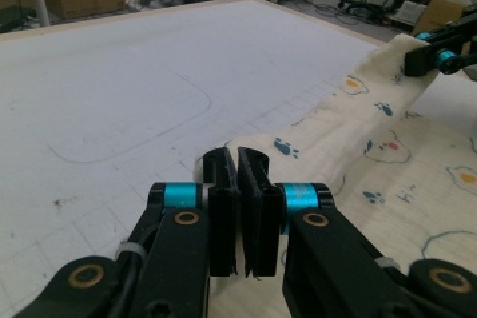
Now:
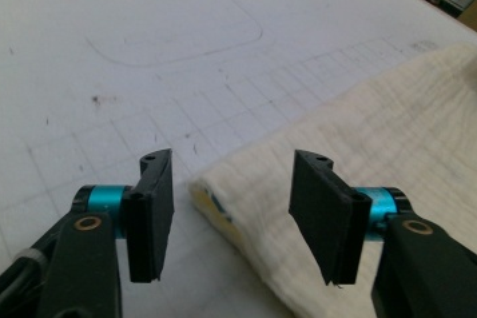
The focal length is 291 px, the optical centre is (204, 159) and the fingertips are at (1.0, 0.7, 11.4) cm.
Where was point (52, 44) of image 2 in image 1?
[17, 158]
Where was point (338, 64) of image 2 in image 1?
[285, 116]
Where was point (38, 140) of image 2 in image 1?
[3, 256]
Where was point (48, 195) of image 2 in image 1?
[13, 310]
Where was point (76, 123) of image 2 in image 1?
[40, 230]
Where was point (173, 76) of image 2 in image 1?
[129, 164]
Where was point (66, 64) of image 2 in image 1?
[29, 174]
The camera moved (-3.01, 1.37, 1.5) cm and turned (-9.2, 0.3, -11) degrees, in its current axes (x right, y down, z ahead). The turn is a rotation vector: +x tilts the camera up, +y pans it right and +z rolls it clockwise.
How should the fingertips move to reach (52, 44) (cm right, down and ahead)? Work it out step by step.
Same point in image 1: (17, 158)
Lens distortion: small
With the camera's turn undone = (17, 158) rotated by (9.2, -0.3, 11) degrees = (19, 74)
Shift in x = 19 - 52 = -33 px
Pixels from centre = 19 - 204 = -185 px
Depth = (focal length · move right - pixels from centre · move ahead) / shift = (291 · (-3.01) - (-185) · 1.5) / (-33) = (-875.91 - (-277.5)) / (-33) = -598.41 / (-33) = 18.1 cm
Right of the camera = (x - centre x) · depth / focal length = (52 - 204) · 18.1 / 291 = -9.5 cm
Down from the camera = (y - centre y) · depth / focal length = (44 - 159) · 18.1 / 291 = -7.2 cm
From the fingertips = (right, down, depth) - fingertips = (-9.5, -7.2, 18.1) - (1.0, 0.7, 11.4) = (-10.5, -7.9, 6.7) cm
Would the fingertips close on that exact spot? no
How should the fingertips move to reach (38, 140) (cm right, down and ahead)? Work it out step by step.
Same point in image 1: (3, 256)
Lens distortion: small
With the camera's turn undone = (3, 256) rotated by (9.2, -0.3, 11) degrees = (-3, 168)
Shift in x = -3 - 38 = -41 px
Pixels from centre = -3 - 204 = -207 px
Depth = (focal length · move right - pixels from centre · move ahead) / shift = (291 · (-3.01) - (-207) · 1.5) / (-41) = (-875.91 - (-310.5)) / (-41) = -565.41 / (-41) = 13.8 cm
Right of the camera = (x - centre x) · depth / focal length = (38 - 204) · 13.8 / 291 = -7.9 cm
Down from the camera = (y - centre y) · depth / focal length = (140 - 159) · 13.8 / 291 = -0.9 cm
From the fingertips = (right, down, depth) - fingertips = (-7.9, -0.9, 13.8) - (1.0, 0.7, 11.4) = (-8.9, -1.6, 2.4) cm
Would the fingertips close on that exact spot? no
